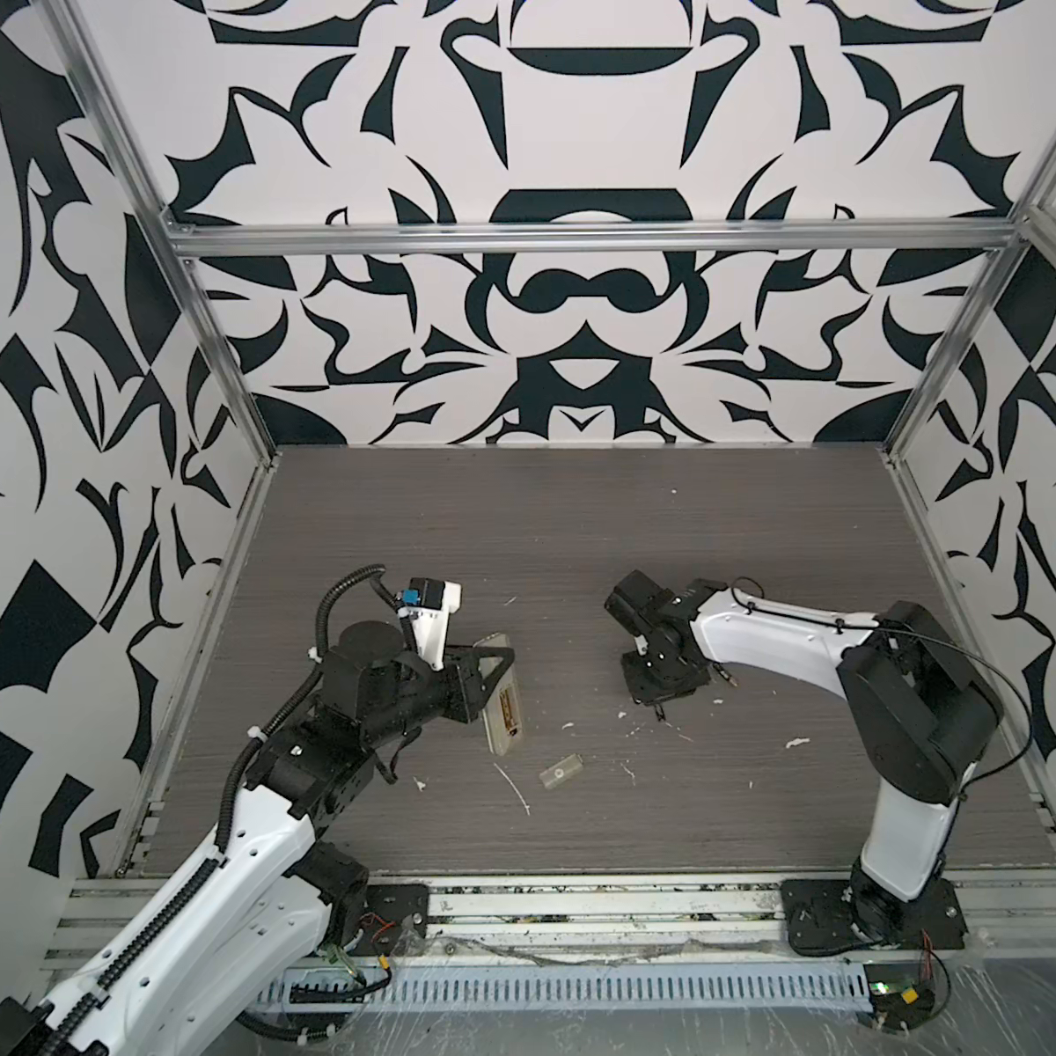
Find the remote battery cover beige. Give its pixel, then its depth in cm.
(572, 765), 86.6 cm
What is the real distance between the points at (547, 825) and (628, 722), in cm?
17.0
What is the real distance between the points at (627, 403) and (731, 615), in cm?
63.8
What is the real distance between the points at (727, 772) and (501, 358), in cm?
72.3
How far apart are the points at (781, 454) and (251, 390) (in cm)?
96.2
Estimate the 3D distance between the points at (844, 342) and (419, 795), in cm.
95.7
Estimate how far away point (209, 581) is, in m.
1.104
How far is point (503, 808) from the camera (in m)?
0.836
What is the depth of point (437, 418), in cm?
122.2
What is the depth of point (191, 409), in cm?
104.1
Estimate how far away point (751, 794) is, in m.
0.851
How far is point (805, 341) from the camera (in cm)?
111.6
